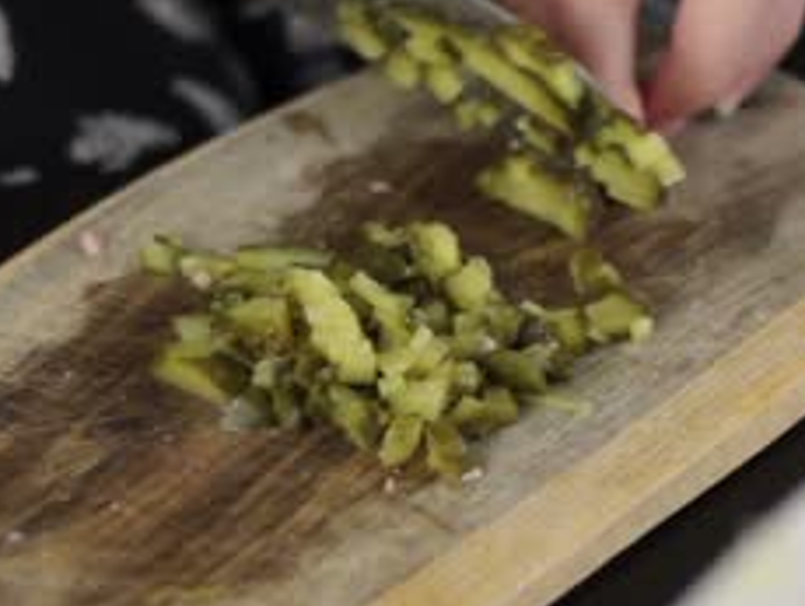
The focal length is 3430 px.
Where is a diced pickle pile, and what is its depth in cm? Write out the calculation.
Position in the image: (383, 338)
Opposite edges: (173, 334), (642, 338)
Apparent span = sqrt((642 - 173)**2 + (338 - 334)**2) = 469 px
Real span ~ 8.8 cm
Depth = focal length * real span / apparent span = 3430 * 8.8 / 469 = 64.4 cm
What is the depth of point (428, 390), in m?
0.627
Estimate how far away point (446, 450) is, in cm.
62.0
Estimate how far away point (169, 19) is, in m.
0.765
